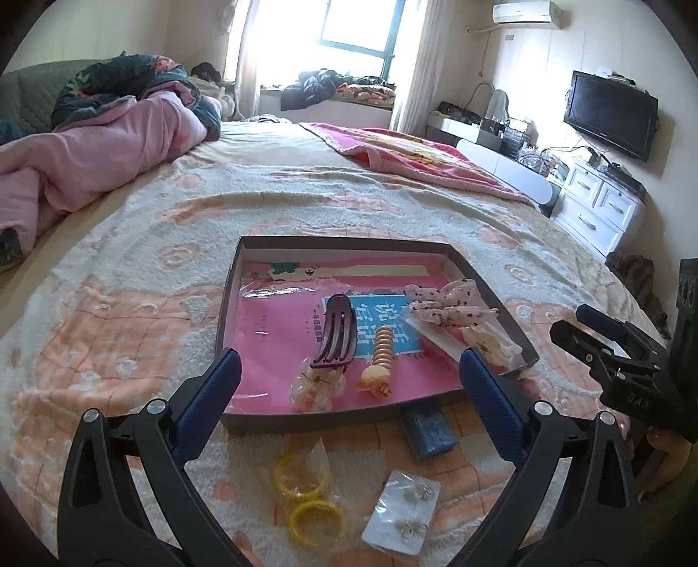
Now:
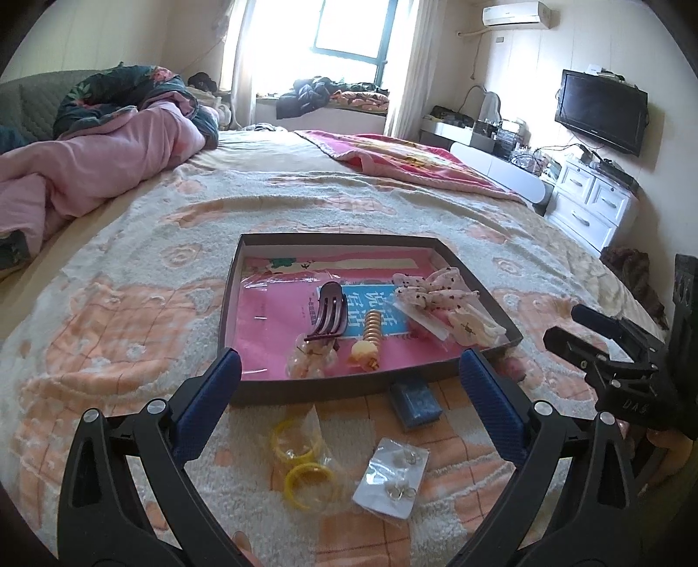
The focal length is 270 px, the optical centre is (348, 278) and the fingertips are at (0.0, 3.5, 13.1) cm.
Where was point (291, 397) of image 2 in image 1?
[294, 424]
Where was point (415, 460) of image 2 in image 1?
[427, 494]
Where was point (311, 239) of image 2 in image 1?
[316, 242]
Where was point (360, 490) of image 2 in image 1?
[370, 527]
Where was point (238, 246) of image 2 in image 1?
[237, 249]
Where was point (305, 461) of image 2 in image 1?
[312, 498]
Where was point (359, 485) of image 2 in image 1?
[368, 521]
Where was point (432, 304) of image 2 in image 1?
[447, 320]
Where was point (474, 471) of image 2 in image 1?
[485, 500]
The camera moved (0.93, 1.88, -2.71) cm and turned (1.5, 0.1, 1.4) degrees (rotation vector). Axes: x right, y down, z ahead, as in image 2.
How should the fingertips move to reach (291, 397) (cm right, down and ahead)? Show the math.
In image 1: (294, 424)
Lens distortion: too large to triangulate
Depth by eye ≈ 19.0 cm
Right of the camera ≈ -4.4 cm
Down from the camera ≈ 9.1 cm
Offset = (right, down, depth) - fingertips = (-4.4, 9.1, 19.0) - (0.0, 3.5, 13.1) = (-4.4, 5.6, 5.9) cm
If I closed now, would that point be between the fingertips? no
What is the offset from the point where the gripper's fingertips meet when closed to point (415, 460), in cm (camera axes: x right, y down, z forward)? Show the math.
In image 1: (427, 494)
Lens distortion: too large to triangulate
Depth by eye ≈ 15.8 cm
Right of the camera ≈ 4.9 cm
Down from the camera ≈ 13.2 cm
Offset = (right, down, depth) - fingertips = (4.9, 13.2, 15.8) - (0.0, 3.5, 13.1) = (4.9, 9.7, 2.7) cm
If I closed now, would that point be between the fingertips? no
